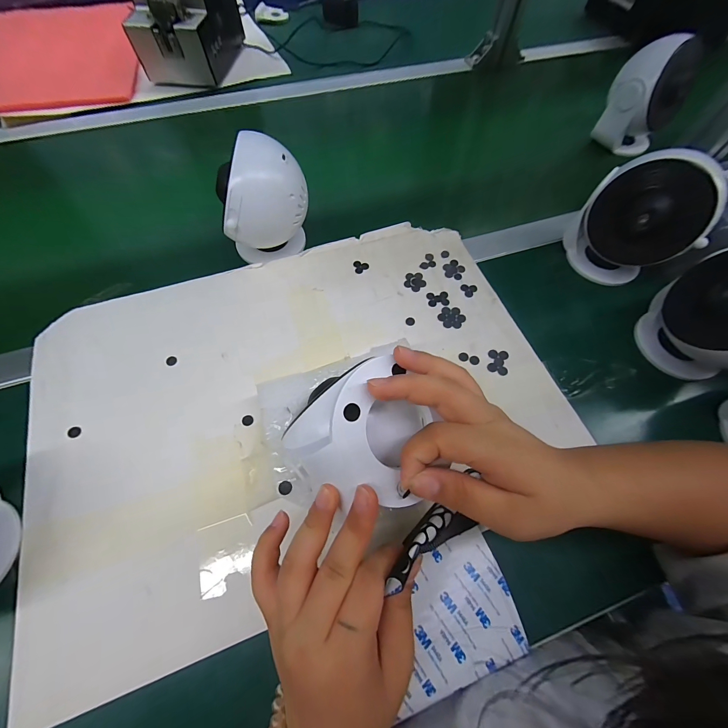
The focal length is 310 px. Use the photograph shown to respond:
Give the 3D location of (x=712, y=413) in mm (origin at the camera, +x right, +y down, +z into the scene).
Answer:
(345, 49, 311)

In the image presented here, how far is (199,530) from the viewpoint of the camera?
0.262 m

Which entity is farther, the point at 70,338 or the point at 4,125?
the point at 4,125

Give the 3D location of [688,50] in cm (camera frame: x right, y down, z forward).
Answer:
(43.7, -42.2, 42.3)

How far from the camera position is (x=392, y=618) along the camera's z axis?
16.4cm

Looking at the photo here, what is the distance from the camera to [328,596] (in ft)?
0.500

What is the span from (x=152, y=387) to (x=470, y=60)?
810mm

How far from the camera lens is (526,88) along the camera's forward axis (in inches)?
26.81

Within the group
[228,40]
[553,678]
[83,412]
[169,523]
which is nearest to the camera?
[553,678]

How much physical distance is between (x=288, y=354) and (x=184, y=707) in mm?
272

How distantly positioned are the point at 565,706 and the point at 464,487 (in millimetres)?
158

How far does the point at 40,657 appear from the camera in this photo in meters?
0.227

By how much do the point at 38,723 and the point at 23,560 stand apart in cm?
10.8

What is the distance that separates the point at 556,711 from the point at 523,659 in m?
0.042

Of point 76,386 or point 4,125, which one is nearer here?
point 76,386

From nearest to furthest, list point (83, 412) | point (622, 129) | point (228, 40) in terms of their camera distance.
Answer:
1. point (83, 412)
2. point (622, 129)
3. point (228, 40)

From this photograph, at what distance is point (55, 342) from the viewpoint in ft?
1.077

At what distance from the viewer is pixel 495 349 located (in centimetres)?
33.9

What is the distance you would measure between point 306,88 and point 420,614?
80.4 centimetres

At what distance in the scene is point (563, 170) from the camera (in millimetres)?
641

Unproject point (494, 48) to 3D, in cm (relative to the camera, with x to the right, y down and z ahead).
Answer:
(25.0, -60.3, 60.1)

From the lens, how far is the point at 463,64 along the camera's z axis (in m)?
0.624

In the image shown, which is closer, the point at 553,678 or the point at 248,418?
the point at 553,678
